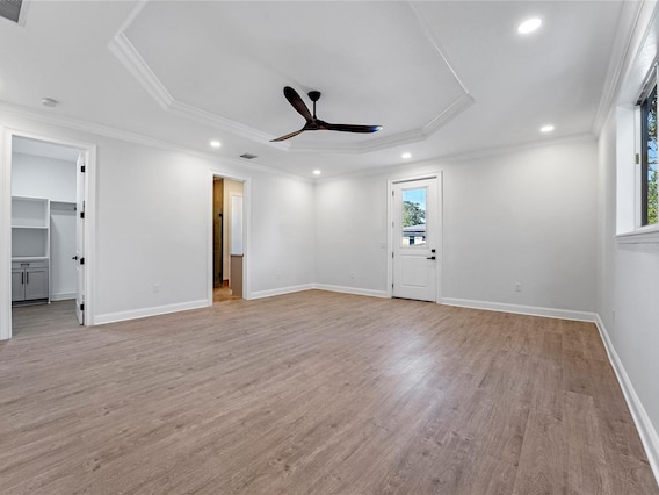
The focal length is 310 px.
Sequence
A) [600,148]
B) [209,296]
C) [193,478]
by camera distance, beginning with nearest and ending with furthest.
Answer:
[193,478]
[600,148]
[209,296]

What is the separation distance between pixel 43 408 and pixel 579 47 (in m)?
4.79

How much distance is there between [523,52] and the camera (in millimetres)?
2625

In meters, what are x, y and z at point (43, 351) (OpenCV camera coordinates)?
(-2.95, 1.07, 3.01)

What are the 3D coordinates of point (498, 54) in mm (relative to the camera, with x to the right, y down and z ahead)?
(1398, -1609, 2632)

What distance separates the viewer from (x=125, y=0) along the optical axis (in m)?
1.97

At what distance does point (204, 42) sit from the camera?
8.50 feet

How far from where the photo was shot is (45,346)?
10.3 ft

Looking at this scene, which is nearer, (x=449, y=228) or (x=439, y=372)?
(x=439, y=372)

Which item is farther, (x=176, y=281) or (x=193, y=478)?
(x=176, y=281)

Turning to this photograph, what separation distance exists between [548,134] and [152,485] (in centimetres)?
575

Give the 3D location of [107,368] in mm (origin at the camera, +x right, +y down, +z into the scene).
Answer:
(-1967, 1071, 2613)

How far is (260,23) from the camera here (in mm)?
2379

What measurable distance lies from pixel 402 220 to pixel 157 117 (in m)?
4.53

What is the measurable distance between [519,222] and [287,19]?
449 cm

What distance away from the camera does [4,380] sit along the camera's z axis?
2355 mm

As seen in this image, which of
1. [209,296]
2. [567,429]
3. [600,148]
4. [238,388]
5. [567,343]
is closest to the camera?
[567,429]

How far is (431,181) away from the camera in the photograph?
588 centimetres

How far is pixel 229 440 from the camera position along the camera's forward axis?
1.69 meters

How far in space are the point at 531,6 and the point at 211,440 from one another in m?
3.38

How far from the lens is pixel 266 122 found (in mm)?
4314

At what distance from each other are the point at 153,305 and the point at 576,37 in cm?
568
